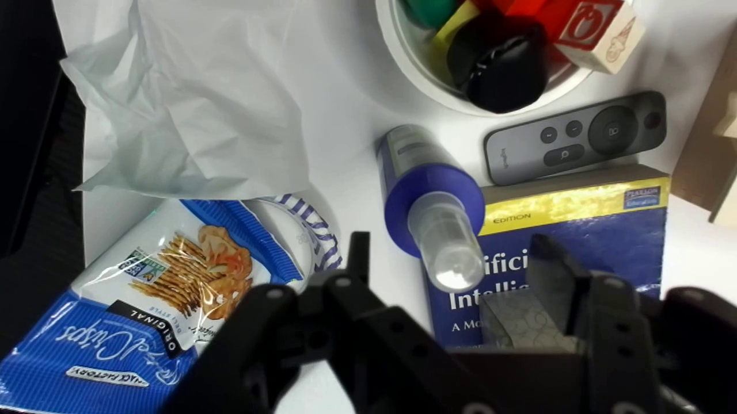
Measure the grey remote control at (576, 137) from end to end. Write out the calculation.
Real size ~ 14.0 cm
Edge pixels: (486, 161), (665, 115)
Size in the image = sqrt((665 - 486)**2 + (161 - 115)**2) = 185 px
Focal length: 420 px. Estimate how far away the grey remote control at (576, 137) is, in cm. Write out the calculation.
Depth = focal length * real size / size in the image = 420 * 14.0 / 185 = 31.8 cm
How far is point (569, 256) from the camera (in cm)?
14.0
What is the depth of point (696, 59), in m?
0.32
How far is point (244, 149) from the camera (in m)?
0.27
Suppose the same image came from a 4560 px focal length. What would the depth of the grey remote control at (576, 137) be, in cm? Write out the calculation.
Depth = focal length * real size / size in the image = 4560 * 14.0 / 185 = 345.1 cm
